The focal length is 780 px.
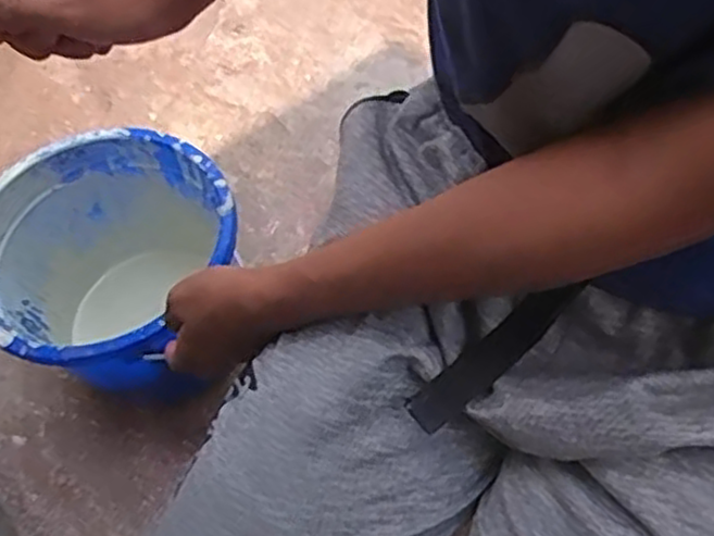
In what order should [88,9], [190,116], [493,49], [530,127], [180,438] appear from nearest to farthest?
[493,49] < [530,127] < [88,9] < [180,438] < [190,116]

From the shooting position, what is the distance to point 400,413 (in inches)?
18.43

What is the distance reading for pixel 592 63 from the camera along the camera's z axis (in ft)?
1.008

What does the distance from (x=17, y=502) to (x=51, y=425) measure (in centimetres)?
8.1

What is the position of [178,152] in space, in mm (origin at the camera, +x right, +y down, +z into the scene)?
(-161, -104, 725)

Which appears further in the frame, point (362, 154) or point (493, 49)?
point (362, 154)

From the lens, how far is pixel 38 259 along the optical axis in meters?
0.807

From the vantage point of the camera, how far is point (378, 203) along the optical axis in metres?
0.497

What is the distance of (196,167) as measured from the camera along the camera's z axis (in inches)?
28.67

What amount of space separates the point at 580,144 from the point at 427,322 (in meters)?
0.149

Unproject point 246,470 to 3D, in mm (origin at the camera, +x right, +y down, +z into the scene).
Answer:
(-65, 119, 462)

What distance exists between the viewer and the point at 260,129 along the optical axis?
994 mm

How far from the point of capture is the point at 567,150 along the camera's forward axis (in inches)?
14.44

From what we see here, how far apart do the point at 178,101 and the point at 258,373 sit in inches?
24.16

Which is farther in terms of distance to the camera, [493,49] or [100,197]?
[100,197]

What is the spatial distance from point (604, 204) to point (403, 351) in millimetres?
167

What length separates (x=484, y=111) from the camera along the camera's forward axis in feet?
1.252

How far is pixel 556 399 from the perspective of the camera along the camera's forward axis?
1.348 feet

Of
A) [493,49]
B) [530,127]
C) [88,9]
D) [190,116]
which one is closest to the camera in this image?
[493,49]

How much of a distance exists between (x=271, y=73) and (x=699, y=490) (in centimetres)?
80.5

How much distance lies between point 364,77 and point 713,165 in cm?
77.9

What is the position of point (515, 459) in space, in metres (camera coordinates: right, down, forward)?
(0.100, 0.120, 0.479)
